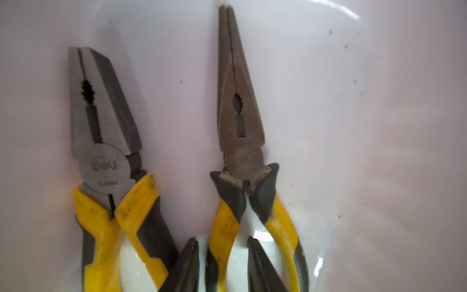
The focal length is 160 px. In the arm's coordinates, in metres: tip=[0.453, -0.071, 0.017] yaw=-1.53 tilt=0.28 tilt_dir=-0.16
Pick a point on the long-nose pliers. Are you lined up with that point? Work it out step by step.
Long-nose pliers: pixel (240, 114)
Going straight down, the gripper lands at: (228, 244)
Error right in the picture ≈ 0.005 m
Error up in the picture ≈ 0.070 m
Picture right, in the arm's axes = (cos(yaw), sin(yaw)) = (cos(-1.53), sin(-1.53)) = (0.041, -0.999)
Picture up, in the arm's axes = (-sin(yaw), cos(yaw)) = (0.999, 0.041)
Move = error right × picture right + error up × picture up = 0.005 × (0.041, -0.999) + 0.070 × (0.999, 0.041) = (0.070, -0.002) m
New position = tip + move = (0.453, -0.071) + (0.070, -0.002) = (0.523, -0.073) m
Distance to move = √(0.070² + (-0.002)²) = 0.070 m
Lined up (within 0.02 m)? 0.070 ≥ 0.02, so no
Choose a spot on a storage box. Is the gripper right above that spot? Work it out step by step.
Storage box: pixel (379, 126)
Going straight down, the gripper lands at: (228, 244)
Error right in the picture ≈ 0.079 m
Error up in the picture ≈ 0.064 m
Picture right, in the arm's axes = (cos(yaw), sin(yaw)) = (cos(-1.53), sin(-1.53)) = (0.041, -0.999)
Picture up, in the arm's axes = (-sin(yaw), cos(yaw)) = (0.999, 0.041)
Move = error right × picture right + error up × picture up = 0.079 × (0.041, -0.999) + 0.064 × (0.999, 0.041) = (0.067, -0.076) m
New position = tip + move = (0.453, -0.071) + (0.067, -0.076) = (0.520, -0.147) m
Distance to move = √(0.067² + (-0.076)²) = 0.101 m
Lined up (within 0.02 m)? 0.101 ≥ 0.02, so no
